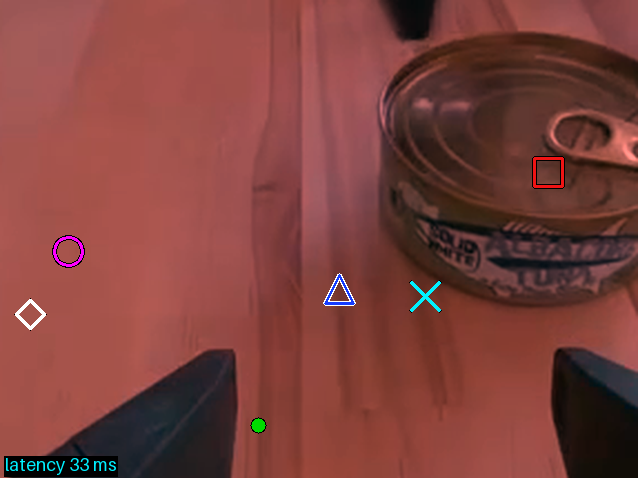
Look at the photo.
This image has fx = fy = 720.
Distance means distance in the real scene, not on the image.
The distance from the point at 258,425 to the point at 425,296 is 57 mm.
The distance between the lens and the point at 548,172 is 180 mm.
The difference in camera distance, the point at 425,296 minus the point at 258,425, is 27 mm.
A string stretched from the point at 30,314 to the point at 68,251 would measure 24 mm.
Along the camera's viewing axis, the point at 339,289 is 196 mm out.
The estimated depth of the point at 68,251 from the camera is 211 mm.
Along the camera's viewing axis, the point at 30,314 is 194 mm out.
